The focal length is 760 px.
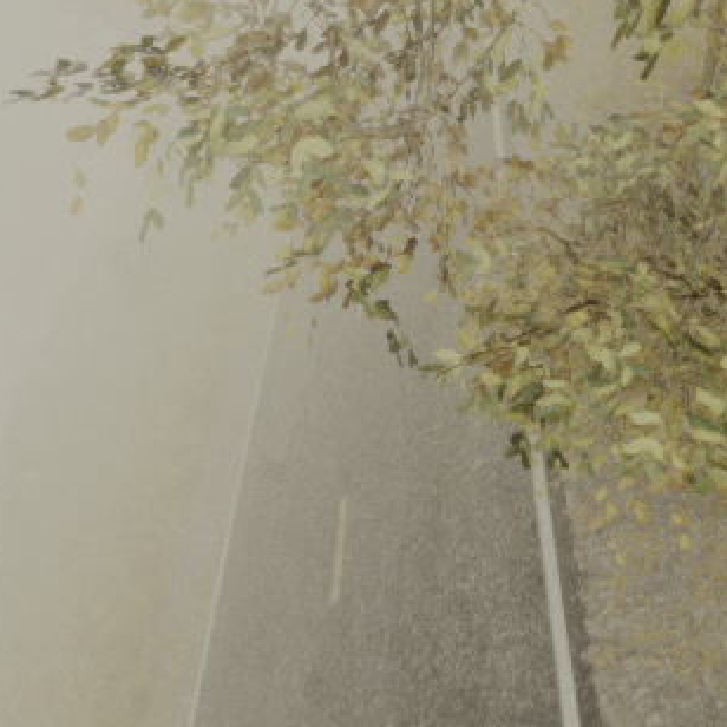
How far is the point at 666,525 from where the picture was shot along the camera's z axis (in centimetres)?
733

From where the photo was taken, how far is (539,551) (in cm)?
831

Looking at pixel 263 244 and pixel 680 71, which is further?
pixel 263 244

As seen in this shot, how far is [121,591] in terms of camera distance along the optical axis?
1694 cm

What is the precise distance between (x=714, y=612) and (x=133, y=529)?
14677 mm

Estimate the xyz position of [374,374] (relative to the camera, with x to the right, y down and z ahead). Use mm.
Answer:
(258, 212, 13206)

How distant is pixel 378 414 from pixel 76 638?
33.2 ft

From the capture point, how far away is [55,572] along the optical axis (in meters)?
21.2

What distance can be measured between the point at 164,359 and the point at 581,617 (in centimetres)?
1894

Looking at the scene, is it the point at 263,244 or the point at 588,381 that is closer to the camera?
the point at 588,381

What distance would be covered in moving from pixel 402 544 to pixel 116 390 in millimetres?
18608

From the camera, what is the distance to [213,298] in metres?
22.7

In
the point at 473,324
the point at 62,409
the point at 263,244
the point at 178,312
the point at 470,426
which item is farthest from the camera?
the point at 62,409

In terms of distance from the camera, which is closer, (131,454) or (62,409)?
(131,454)

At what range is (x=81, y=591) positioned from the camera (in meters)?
18.0

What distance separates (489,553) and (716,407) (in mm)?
5775

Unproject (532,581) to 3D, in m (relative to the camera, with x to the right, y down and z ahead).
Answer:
(1.90, 2.45, 8.15)

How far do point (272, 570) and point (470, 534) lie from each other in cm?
450

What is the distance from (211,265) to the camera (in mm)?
26621

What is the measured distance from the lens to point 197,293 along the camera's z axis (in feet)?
82.3

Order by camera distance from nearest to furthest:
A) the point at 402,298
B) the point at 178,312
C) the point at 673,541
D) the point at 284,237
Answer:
1. the point at 673,541
2. the point at 402,298
3. the point at 284,237
4. the point at 178,312

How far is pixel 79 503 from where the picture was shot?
23726mm
